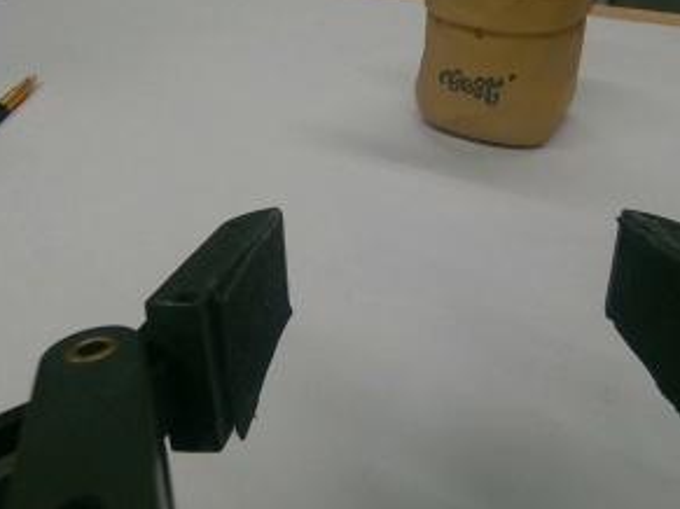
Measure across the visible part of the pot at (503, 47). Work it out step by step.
Actual size ≈ 7.3 cm
Opposite edges: (426, 36), (581, 54)
Size in the image = √((581 - 426)² + (54 - 36)²) = 156 px
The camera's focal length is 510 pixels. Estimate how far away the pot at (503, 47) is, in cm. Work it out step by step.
Depth = focal length × actual size / size in the image = 510 × 7.3 / 156 = 23.9 cm
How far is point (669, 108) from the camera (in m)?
0.283
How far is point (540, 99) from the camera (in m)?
0.237
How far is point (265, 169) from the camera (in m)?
0.254
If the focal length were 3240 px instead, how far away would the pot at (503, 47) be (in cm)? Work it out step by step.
Depth = focal length × actual size / size in the image = 3240 × 7.3 / 156 = 151.6 cm
